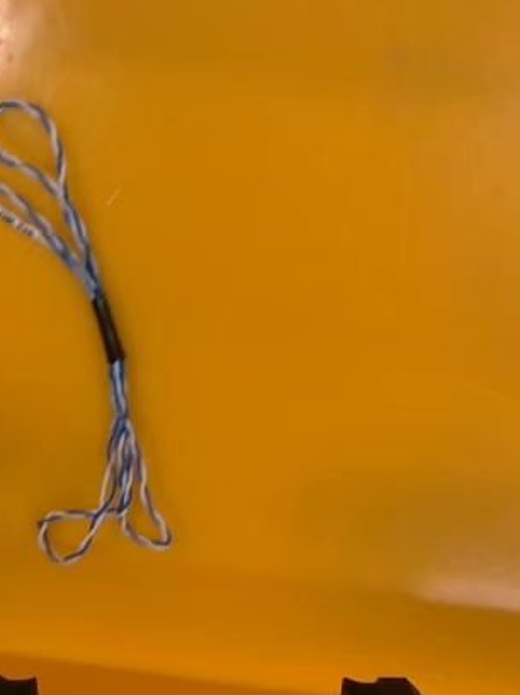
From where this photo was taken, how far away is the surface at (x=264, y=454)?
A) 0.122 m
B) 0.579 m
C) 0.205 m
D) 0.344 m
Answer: C) 0.205 m
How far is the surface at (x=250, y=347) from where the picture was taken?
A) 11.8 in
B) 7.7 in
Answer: B) 7.7 in
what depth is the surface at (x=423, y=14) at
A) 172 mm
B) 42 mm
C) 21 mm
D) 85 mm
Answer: A) 172 mm
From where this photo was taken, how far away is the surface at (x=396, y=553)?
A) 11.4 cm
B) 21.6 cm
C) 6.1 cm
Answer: B) 21.6 cm
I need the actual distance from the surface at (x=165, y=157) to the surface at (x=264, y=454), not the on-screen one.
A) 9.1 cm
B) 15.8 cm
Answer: A) 9.1 cm
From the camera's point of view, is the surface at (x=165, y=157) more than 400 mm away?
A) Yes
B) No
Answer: B) No
